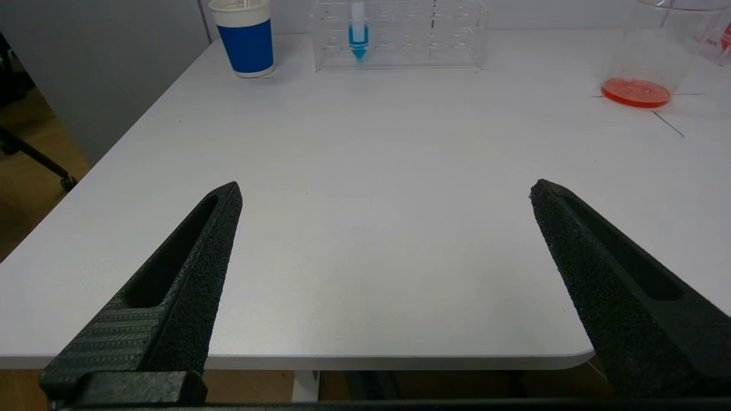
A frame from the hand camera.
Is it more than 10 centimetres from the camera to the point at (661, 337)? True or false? false
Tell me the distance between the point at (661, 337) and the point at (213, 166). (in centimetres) 35.9
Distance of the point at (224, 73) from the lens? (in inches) 21.1
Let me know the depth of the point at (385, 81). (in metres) 0.496
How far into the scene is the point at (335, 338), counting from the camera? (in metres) 0.221
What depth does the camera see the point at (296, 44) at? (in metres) 0.628
